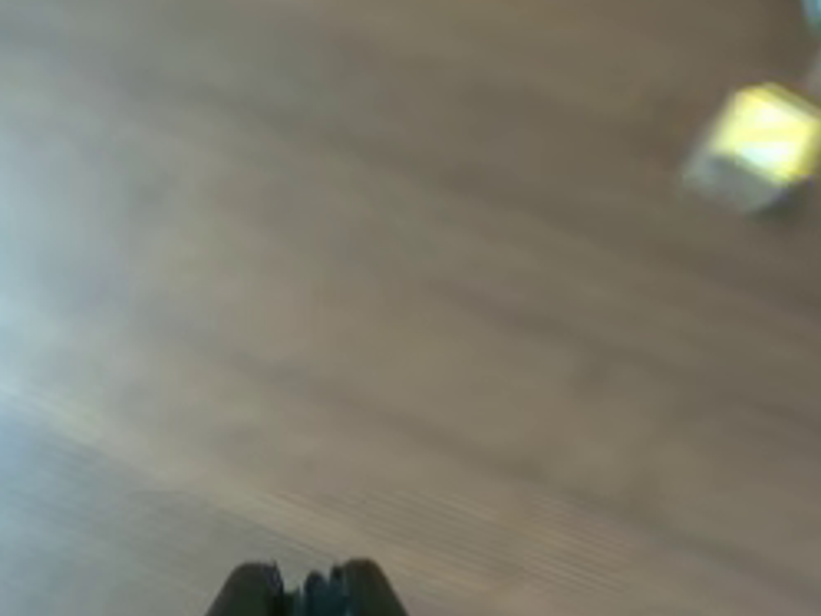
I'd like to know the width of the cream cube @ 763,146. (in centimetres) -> 3.8 centimetres
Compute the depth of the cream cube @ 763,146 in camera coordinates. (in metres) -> 0.391 metres
